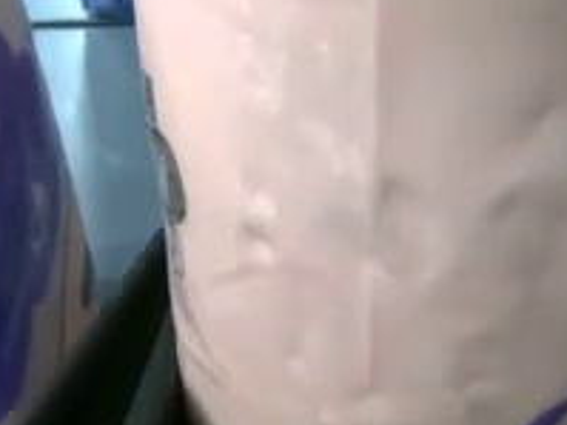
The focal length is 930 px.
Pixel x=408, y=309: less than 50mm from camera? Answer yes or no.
no
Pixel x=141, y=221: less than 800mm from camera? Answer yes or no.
yes
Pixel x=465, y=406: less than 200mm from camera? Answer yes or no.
yes
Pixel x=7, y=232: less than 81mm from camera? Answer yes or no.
no
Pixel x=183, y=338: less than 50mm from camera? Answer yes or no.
no
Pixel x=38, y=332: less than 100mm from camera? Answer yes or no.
no
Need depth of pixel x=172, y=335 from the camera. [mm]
100mm
